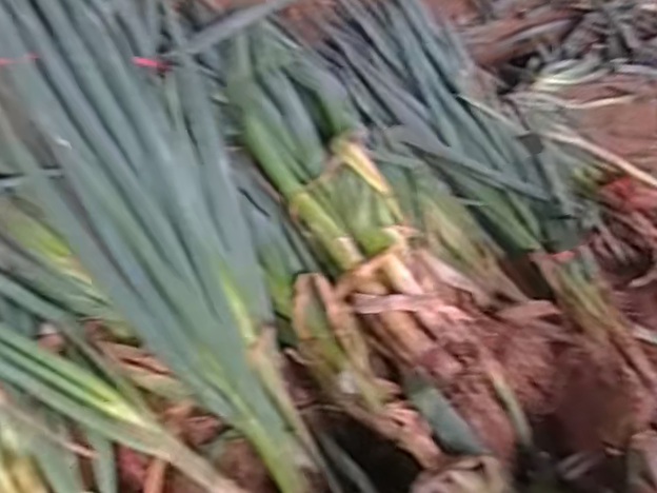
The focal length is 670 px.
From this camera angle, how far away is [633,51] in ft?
5.642

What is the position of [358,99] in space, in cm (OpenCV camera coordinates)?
(5.3, -25.8, 118.3)

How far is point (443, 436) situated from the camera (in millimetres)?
738

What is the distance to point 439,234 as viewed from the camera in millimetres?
971

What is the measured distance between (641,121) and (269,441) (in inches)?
47.31

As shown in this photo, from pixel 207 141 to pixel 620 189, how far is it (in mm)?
715

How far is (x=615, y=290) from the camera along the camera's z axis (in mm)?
1074

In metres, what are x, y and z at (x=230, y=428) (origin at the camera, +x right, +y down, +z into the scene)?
(-0.109, 0.201, 0.745)

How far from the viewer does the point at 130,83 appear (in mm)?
841

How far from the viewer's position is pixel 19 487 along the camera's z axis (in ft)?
2.320

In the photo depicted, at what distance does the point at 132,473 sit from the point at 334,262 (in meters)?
0.348

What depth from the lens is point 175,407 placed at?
0.771 metres

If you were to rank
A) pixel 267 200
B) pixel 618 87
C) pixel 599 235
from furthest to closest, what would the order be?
pixel 618 87 > pixel 599 235 > pixel 267 200

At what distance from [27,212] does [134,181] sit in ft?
0.422

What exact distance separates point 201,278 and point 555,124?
838 millimetres

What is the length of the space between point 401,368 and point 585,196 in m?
0.602

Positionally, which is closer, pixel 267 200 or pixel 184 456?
pixel 184 456

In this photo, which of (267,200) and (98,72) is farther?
(267,200)

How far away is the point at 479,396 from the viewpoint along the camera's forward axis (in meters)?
0.738

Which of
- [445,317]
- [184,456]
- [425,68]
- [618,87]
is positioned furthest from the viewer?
[618,87]

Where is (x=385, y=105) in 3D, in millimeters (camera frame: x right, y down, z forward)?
(102, -251, 1199)

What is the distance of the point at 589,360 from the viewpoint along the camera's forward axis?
80.7cm

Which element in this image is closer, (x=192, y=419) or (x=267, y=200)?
(x=192, y=419)
